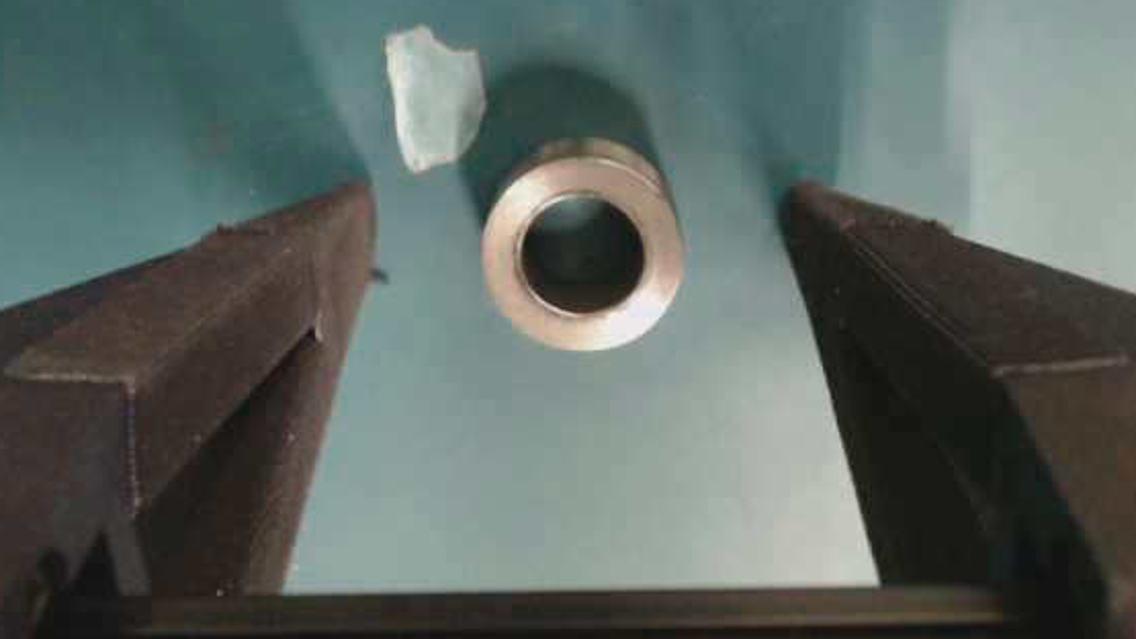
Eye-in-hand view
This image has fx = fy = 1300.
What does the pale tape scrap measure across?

approximately 12 millimetres

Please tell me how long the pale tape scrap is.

approximately 18 millimetres

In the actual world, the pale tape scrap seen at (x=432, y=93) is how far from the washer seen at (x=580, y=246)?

approximately 28 millimetres

